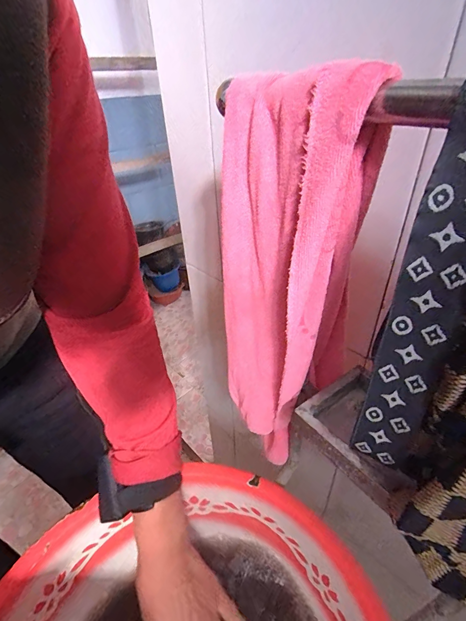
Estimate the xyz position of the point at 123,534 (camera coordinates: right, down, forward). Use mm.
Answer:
(-137, 281, 400)

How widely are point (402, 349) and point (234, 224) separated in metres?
0.157

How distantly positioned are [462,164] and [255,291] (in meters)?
0.168

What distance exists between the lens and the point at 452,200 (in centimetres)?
13.0

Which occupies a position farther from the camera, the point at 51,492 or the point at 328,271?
the point at 51,492

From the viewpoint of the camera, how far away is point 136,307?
0.303m

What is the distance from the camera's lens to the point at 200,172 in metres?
0.441

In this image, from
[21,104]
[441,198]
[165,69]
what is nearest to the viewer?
[441,198]

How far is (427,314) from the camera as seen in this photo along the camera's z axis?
0.497 ft

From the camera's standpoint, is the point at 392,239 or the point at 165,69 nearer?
the point at 392,239

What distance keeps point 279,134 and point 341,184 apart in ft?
0.184

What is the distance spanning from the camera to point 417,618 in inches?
12.18

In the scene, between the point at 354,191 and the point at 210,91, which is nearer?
the point at 354,191

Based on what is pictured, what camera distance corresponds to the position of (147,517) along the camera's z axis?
31.8cm

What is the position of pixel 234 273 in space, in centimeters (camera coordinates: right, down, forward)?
(0.2, -3.3, 28.3)

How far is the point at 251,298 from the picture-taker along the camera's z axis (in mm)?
281

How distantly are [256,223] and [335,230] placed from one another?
0.063m

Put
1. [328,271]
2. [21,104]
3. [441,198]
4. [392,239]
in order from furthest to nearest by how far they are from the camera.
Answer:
1. [392,239]
2. [328,271]
3. [21,104]
4. [441,198]

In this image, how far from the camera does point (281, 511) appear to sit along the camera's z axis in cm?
37.8

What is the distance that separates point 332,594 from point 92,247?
1.396 feet

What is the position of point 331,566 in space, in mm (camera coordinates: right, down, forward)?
(105, 273, 341)

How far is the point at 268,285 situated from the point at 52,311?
0.192m

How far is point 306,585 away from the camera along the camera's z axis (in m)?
0.374
